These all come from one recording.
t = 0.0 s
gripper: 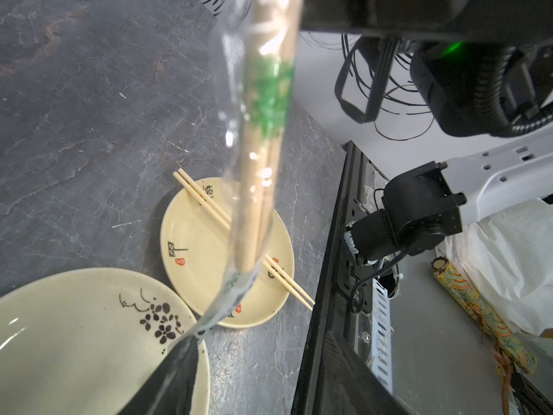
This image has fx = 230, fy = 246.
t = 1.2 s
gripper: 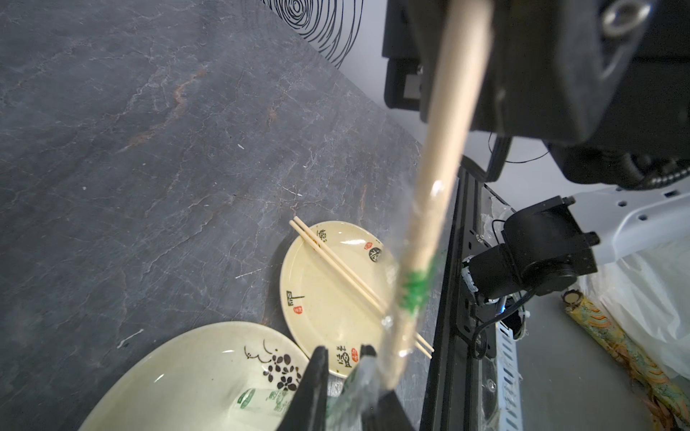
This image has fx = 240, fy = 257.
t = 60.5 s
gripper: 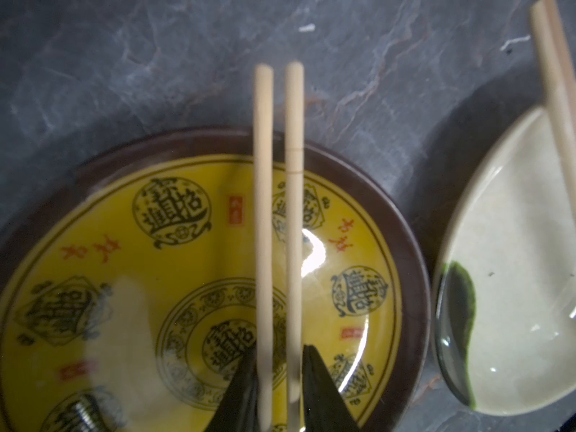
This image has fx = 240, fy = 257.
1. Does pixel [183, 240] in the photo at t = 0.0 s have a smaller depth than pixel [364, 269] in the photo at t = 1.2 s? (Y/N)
Y.
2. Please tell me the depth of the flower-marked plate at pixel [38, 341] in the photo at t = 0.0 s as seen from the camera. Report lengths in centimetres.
13.0 cm.
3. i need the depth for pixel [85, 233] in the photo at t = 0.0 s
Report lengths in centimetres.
17.4 cm.
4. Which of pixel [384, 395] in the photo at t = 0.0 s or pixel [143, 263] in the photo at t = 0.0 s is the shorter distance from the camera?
Pixel [384, 395] in the photo at t = 0.0 s.
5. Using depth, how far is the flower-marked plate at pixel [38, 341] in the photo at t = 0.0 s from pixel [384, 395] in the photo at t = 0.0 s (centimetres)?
18.8 cm.
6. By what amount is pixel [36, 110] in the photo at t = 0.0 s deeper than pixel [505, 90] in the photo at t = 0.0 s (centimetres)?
4.0 cm.
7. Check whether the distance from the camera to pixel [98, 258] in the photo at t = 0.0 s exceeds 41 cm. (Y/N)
N.
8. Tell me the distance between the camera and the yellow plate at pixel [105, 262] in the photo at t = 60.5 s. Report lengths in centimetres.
7.2 cm.
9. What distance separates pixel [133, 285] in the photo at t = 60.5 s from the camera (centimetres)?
7.7 cm.
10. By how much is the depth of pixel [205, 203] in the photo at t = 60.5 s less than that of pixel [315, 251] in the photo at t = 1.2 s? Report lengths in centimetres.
18.5 cm.
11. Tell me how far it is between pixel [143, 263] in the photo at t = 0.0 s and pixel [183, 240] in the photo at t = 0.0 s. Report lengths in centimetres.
3.8 cm.
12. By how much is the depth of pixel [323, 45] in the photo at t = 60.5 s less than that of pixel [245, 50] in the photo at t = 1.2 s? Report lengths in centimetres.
31.2 cm.
